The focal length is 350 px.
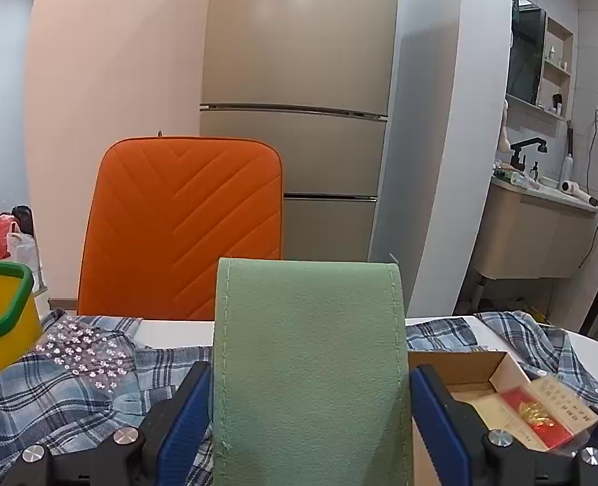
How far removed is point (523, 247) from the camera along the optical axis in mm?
1253

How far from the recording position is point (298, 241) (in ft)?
3.33

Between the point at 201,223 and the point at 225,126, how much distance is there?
43.4 cm

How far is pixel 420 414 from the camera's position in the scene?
9.6cm

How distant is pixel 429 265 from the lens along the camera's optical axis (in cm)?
122.0

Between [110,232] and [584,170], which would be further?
[584,170]

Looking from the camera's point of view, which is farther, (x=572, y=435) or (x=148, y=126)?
(x=148, y=126)

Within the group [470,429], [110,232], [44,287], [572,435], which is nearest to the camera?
[470,429]

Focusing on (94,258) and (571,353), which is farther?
(94,258)

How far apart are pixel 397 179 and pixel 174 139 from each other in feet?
3.49

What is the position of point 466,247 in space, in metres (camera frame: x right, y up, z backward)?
(0.643, -0.005, -1.215)

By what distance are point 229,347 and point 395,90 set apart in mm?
1529

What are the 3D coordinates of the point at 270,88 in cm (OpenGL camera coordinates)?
(-7.7, 40.8, -83.8)

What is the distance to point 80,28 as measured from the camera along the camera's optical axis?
102.6 cm

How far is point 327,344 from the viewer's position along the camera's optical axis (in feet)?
0.37

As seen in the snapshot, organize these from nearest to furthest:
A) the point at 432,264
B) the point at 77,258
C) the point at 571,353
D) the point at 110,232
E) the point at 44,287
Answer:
the point at 571,353, the point at 110,232, the point at 432,264, the point at 77,258, the point at 44,287

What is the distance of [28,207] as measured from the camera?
221.5cm

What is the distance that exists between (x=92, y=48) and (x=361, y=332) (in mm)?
1567

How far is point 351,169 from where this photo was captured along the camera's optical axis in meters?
0.96

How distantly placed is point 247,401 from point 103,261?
0.55m

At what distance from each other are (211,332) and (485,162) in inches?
44.68

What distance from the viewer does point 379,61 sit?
0.85 m

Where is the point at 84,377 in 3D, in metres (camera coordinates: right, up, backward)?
(-0.181, -0.107, -0.231)
